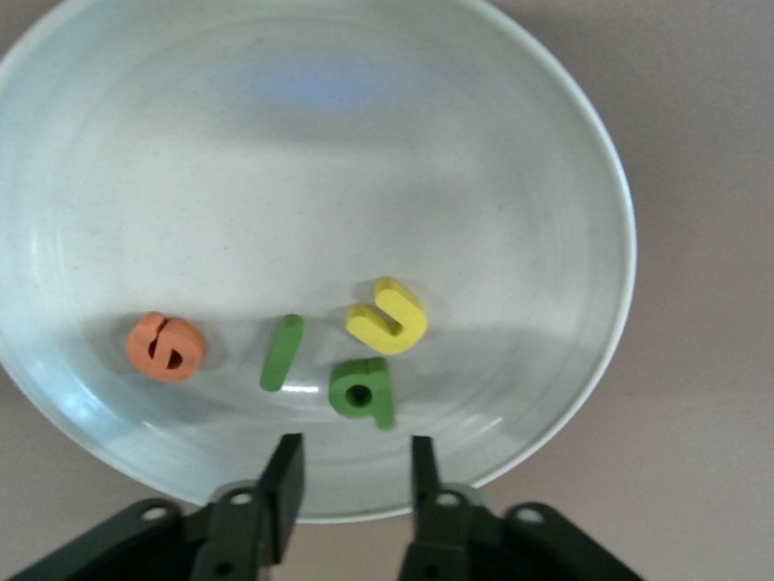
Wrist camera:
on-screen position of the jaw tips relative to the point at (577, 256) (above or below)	Below
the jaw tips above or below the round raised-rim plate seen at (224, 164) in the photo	Below
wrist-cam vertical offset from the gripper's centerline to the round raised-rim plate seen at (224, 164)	Up by 4 in
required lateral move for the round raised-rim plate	Left
